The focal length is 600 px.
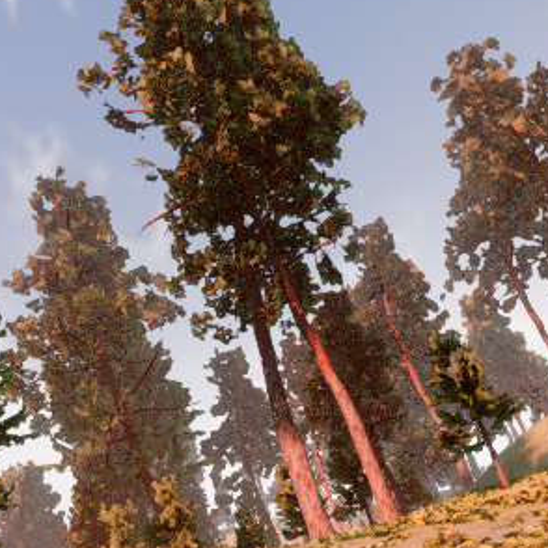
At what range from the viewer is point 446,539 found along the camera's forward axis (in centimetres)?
1171

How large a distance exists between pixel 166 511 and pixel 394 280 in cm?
5011

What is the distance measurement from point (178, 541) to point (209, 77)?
86.0 feet

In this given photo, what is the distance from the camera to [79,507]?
5705cm

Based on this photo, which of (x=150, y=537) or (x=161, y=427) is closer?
(x=150, y=537)

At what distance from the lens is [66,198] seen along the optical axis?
80103 mm

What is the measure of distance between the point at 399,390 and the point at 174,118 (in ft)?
153

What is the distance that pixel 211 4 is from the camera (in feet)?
121

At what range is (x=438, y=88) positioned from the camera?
251 ft

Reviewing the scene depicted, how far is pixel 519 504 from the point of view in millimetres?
14015

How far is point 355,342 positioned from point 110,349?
92.2 feet

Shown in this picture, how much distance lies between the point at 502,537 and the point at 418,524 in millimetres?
3673

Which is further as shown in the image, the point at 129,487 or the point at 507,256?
the point at 507,256

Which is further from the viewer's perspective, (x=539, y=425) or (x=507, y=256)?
(x=507, y=256)

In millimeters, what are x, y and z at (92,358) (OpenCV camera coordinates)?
(-21448, 10345, 69702)

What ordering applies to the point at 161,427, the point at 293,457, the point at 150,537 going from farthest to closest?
the point at 161,427
the point at 150,537
the point at 293,457

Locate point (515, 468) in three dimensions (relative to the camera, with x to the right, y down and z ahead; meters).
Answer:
(21.84, 17.70, 51.49)

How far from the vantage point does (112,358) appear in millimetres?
71368

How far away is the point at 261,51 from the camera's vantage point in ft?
117

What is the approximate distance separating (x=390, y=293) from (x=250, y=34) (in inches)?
1769

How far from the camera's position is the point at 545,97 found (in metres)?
68.0

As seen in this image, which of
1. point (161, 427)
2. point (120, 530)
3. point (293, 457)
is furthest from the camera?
point (161, 427)

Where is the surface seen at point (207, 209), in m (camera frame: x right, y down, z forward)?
(-3.39, -2.99, 31.71)
